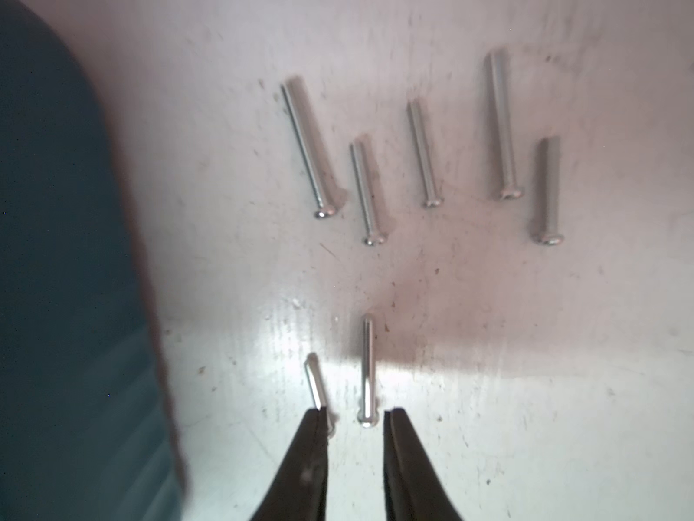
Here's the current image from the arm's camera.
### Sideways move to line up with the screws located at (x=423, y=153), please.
right by 19 mm

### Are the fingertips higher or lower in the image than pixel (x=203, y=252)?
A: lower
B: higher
A

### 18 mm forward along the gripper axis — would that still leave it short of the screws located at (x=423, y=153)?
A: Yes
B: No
A

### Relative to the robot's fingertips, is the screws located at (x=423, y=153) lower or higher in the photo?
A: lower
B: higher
B

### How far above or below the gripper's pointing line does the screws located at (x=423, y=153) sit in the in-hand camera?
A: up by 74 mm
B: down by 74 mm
A

